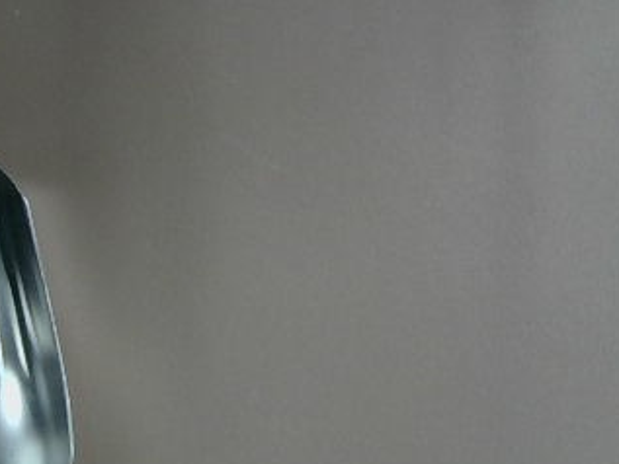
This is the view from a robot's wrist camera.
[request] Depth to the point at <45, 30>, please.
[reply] It's 0.31m away.
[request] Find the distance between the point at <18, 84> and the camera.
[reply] Close to 0.31m.
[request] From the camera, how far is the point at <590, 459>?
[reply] About 0.34m from the camera.
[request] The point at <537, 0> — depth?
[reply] Depth: 0.32m.
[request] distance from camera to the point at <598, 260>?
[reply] It's 0.33m away.
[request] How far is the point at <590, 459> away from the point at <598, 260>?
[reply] Estimated: 0.07m.
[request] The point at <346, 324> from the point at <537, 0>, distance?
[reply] Somewhere around 0.13m.
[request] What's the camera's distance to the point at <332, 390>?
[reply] I'd estimate 0.33m.
